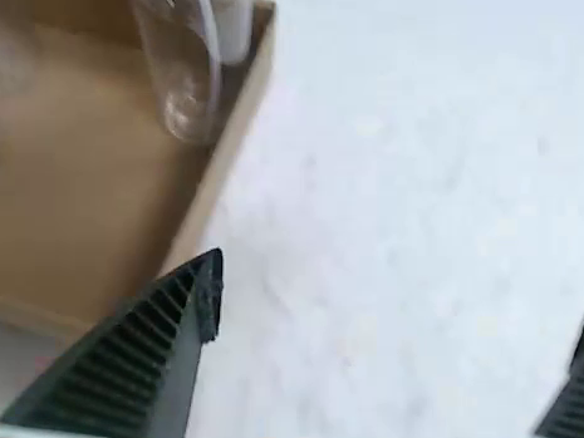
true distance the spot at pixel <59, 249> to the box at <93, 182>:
3 cm.
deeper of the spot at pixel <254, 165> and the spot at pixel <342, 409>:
The spot at pixel <254, 165>.
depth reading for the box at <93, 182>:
26 cm.
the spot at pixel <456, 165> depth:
28 cm.
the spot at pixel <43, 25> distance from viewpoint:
28 cm.
